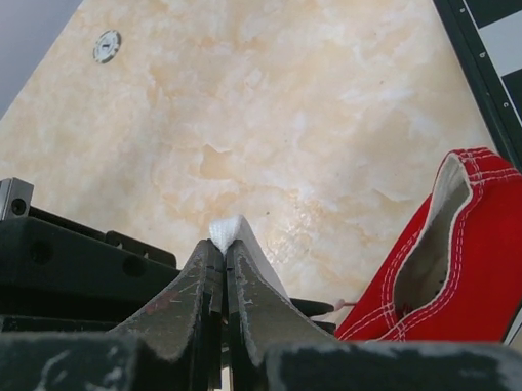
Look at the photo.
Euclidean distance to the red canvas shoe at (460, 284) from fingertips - 11.1 centimetres.
